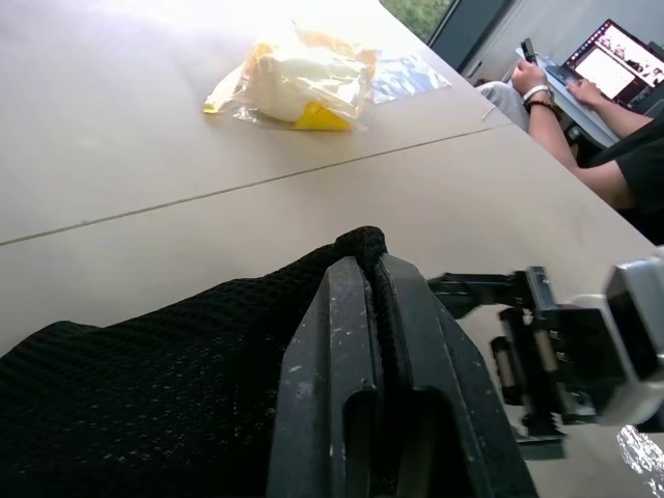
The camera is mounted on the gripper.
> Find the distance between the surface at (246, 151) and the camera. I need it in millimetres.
Looks like 286 mm.
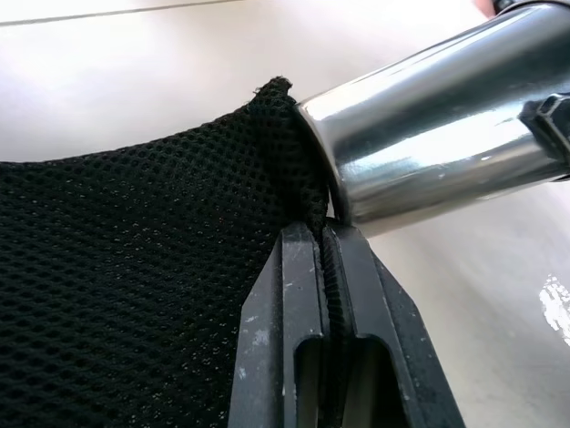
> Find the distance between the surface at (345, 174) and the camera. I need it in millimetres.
Looks like 86 mm.
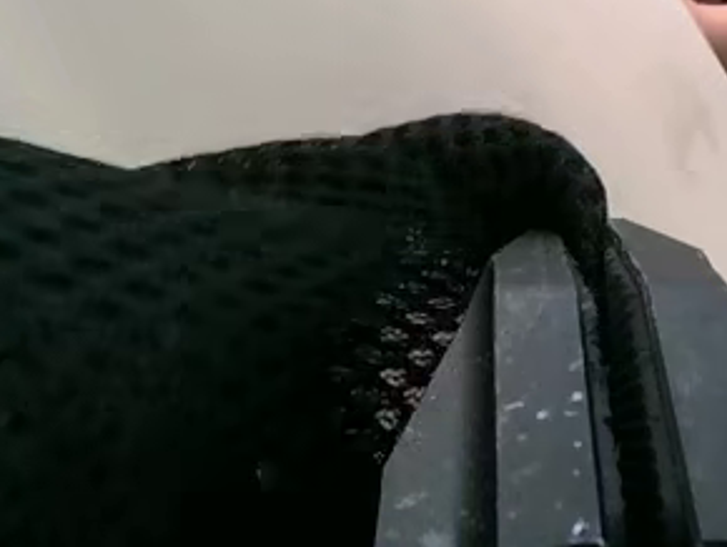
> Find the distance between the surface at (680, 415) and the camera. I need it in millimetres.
Looks like 59 mm.
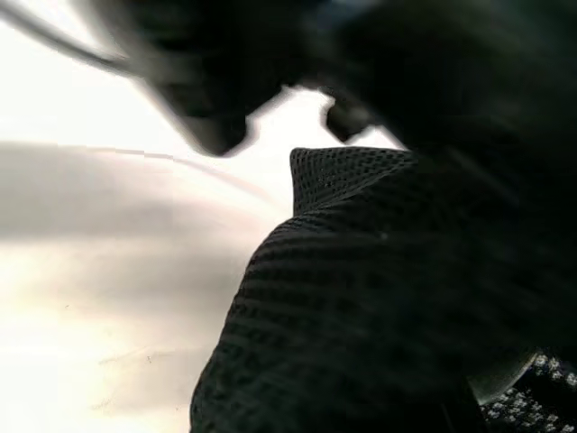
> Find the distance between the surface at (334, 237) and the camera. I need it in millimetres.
Looks like 74 mm.
